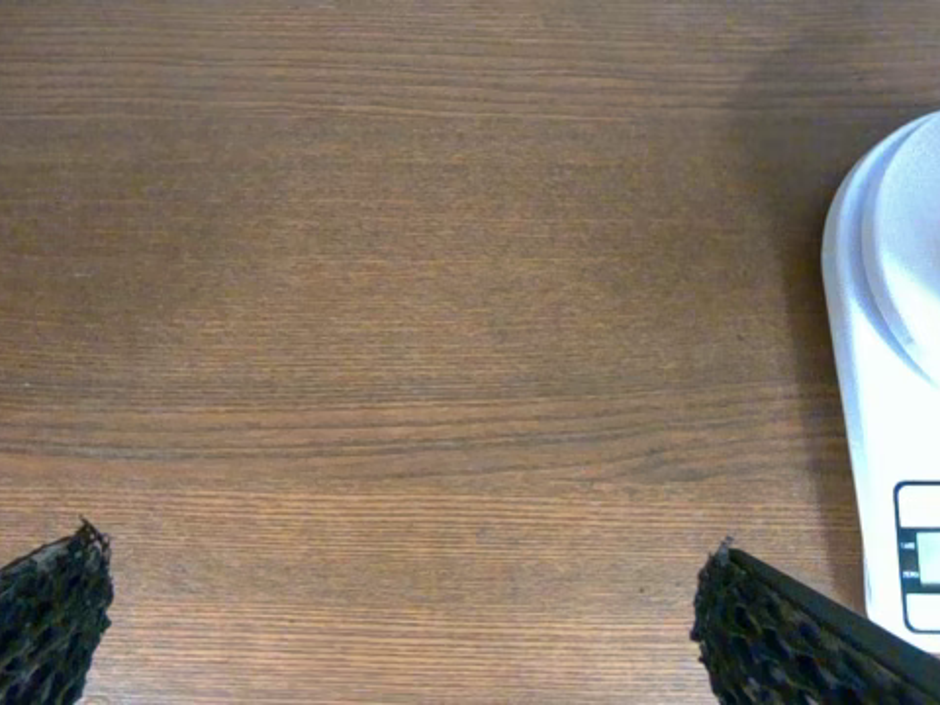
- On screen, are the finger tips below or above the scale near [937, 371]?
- Below.
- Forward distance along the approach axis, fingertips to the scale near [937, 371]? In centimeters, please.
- 14.2 cm.
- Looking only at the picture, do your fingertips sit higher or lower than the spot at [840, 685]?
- Higher.
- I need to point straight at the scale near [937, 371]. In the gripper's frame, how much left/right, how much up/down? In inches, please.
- Right 7.8 in / down 1.5 in.
